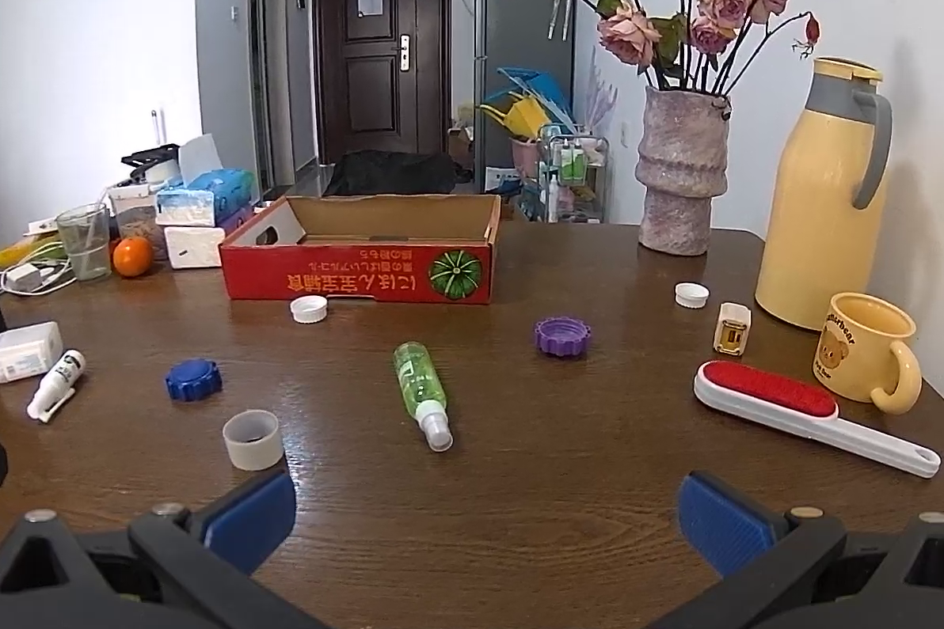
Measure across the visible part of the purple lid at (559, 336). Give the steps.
Real size ~ 5.3 cm
Edge pixels: (534, 336), (590, 336)
Size in pixels = 590 - 534 = 56 px
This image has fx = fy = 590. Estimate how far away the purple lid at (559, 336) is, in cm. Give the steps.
Distance from the camera = focal length * real size / size in pixels = 590 * 5.3 / 56 = 55.8 cm
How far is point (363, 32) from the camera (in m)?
4.421
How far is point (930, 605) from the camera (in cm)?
5.3
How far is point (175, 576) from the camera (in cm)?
6.5
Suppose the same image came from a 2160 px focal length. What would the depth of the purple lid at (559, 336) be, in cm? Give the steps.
Distance from the camera = focal length * real size / size in pixels = 2160 * 5.3 / 56 = 204.4 cm
